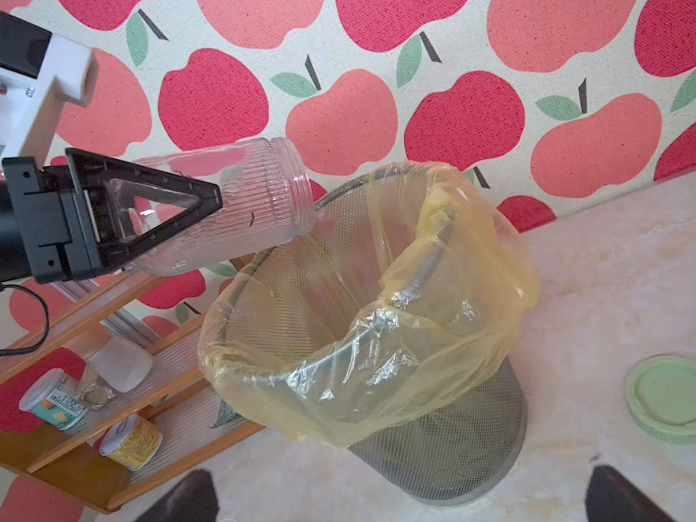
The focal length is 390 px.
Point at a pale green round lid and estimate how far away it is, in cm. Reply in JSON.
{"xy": [676, 398], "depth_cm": 37.3}
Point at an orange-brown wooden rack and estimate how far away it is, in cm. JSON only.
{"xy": [78, 469], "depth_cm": 64.9}
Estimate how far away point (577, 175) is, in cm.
62.8
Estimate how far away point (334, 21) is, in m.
0.539
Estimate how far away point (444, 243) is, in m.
0.257
